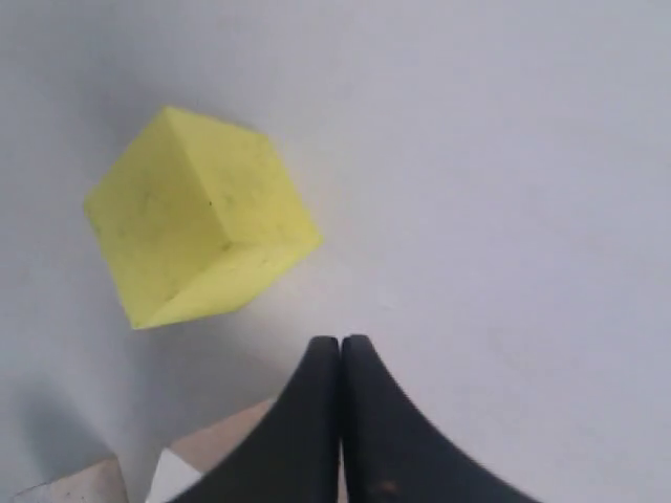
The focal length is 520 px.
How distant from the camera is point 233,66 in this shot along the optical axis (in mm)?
253

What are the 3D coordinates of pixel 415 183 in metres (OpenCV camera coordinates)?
(0.033, -0.019, 0.207)

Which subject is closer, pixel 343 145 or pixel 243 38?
pixel 343 145

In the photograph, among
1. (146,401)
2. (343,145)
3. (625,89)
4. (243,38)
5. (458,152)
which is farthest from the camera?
(146,401)

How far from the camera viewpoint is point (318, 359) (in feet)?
0.336

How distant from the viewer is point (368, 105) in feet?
0.711

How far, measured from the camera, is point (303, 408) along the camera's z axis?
85 millimetres

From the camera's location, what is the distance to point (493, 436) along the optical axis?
0.638ft

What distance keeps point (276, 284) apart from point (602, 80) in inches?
6.10

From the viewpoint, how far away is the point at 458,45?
0.197 metres

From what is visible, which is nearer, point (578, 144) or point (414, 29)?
point (578, 144)

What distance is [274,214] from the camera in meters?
0.212

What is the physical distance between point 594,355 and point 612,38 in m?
0.106

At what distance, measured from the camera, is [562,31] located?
0.586 ft

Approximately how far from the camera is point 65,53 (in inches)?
12.71

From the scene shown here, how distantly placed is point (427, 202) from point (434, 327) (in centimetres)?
4.9

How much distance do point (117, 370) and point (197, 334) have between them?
67 millimetres

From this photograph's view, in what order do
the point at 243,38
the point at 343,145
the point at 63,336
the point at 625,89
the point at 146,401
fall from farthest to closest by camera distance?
the point at 63,336 → the point at 146,401 → the point at 243,38 → the point at 343,145 → the point at 625,89

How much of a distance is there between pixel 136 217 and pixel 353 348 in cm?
12.9

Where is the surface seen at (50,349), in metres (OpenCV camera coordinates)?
(-0.180, 0.075, 0.332)

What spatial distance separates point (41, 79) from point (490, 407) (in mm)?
329

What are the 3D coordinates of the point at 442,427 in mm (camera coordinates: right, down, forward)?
(43, 77, 204)
